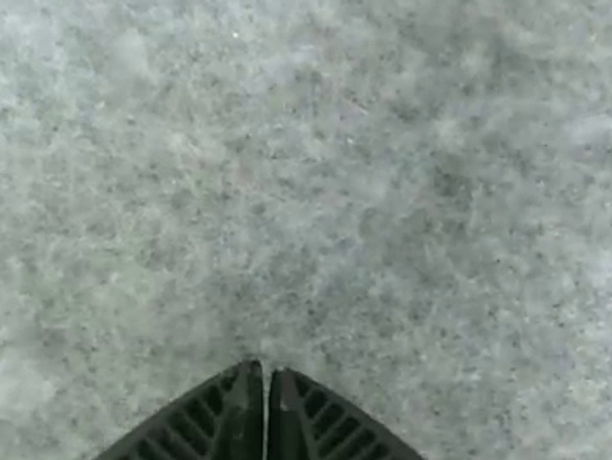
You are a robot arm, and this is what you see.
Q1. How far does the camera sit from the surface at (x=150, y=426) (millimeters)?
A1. 105

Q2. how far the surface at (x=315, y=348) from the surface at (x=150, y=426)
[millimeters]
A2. 39

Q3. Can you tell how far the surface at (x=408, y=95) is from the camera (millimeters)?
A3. 142

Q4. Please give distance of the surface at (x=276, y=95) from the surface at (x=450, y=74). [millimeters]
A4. 36

